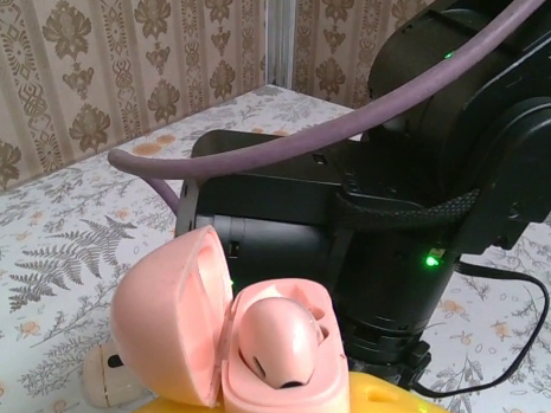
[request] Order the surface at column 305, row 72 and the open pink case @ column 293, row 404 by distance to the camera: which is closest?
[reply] open pink case @ column 293, row 404
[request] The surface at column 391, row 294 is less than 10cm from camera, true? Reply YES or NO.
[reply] NO
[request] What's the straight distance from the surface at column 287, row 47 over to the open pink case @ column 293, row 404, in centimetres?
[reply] 94.1
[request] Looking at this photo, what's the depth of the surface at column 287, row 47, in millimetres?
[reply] 939
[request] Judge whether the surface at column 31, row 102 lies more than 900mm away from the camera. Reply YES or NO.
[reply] NO
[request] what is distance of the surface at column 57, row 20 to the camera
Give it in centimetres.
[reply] 60.2
